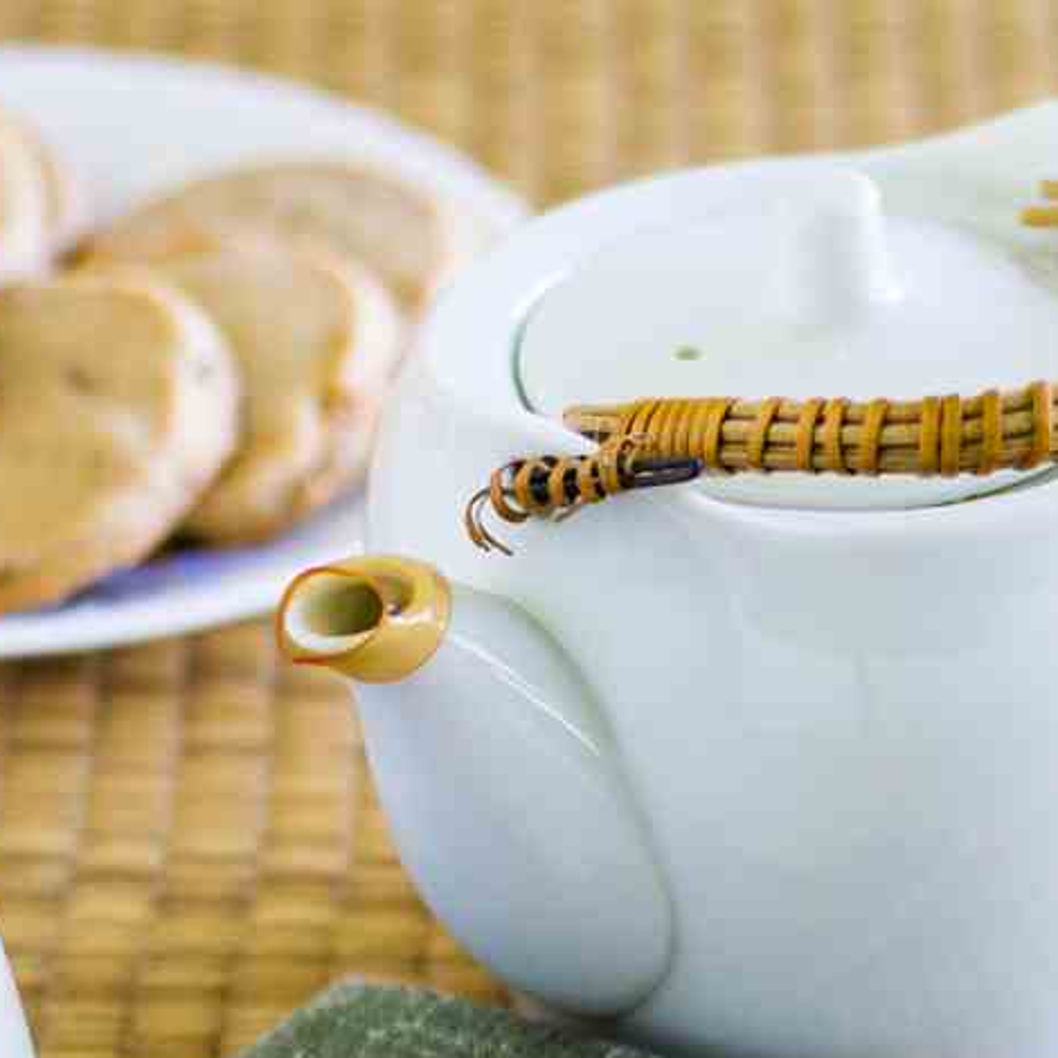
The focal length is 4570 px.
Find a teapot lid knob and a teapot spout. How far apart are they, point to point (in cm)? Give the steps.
Teapot lid knob: pixel (834, 253), depth ≈ 62.0 cm
Teapot spout: pixel (491, 777), depth ≈ 63.2 cm
Gap across the image ≈ 8.4 cm
Depth gap = 63.2 − 62.0 = 1.2 cm
Total distance = √(gap across the image² + depth gap²) = √(8.4² + 1.2²) = 8.5 cm
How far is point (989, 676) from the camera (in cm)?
61.1
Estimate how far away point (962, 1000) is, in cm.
64.0
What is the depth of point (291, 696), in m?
0.785
